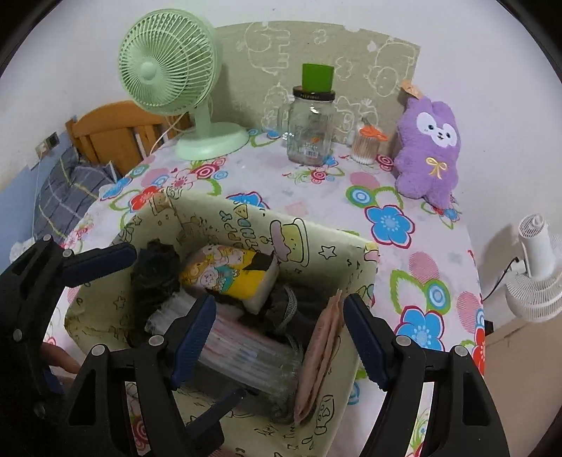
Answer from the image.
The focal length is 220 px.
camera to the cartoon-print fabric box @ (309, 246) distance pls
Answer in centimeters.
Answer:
roughly 16.2 centimeters
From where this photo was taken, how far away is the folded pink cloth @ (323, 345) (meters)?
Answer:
roughly 0.120 meters
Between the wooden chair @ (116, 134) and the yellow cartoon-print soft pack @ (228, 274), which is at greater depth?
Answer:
the wooden chair
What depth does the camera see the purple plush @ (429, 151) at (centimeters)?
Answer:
roughly 28.4 centimeters
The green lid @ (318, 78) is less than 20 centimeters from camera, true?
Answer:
no
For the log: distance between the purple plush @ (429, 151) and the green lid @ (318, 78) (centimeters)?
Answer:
roughly 22.2 centimeters
